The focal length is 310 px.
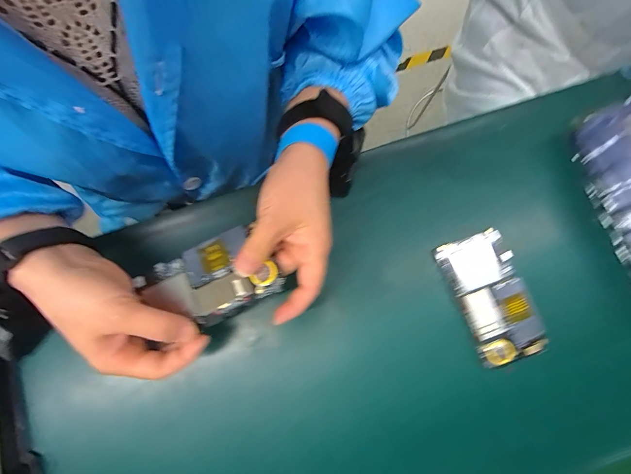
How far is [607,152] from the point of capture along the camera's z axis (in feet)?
1.029

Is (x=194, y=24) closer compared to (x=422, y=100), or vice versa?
(x=194, y=24)

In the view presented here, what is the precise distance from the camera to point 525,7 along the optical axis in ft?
1.562

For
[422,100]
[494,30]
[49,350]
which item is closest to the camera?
[49,350]

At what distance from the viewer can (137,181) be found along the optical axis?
28.7 centimetres

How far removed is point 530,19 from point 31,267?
70.1 centimetres

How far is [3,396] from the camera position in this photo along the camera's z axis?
0.282 m

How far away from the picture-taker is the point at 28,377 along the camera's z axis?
29.3cm

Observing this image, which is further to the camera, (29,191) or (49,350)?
(49,350)

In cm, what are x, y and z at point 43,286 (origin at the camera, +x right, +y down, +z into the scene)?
(-18.7, 3.4, 21.3)

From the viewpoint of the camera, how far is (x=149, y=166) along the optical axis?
0.271m

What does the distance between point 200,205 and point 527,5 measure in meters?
0.571

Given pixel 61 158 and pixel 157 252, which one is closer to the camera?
pixel 61 158

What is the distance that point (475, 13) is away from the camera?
0.566m

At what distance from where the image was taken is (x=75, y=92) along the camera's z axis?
0.629 feet

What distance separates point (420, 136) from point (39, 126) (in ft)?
1.057

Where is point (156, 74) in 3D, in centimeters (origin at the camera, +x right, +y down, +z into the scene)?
(-10.1, -10.3, 19.6)

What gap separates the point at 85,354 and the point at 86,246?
0.086 m

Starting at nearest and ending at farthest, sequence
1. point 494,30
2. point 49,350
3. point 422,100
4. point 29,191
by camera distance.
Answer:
point 29,191 → point 49,350 → point 494,30 → point 422,100

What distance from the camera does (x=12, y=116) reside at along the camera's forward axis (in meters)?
0.191

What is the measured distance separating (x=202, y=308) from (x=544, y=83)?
23.75 inches

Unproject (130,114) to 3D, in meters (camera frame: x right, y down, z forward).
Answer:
(-0.134, -0.089, 0.225)

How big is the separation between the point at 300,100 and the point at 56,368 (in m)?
0.339
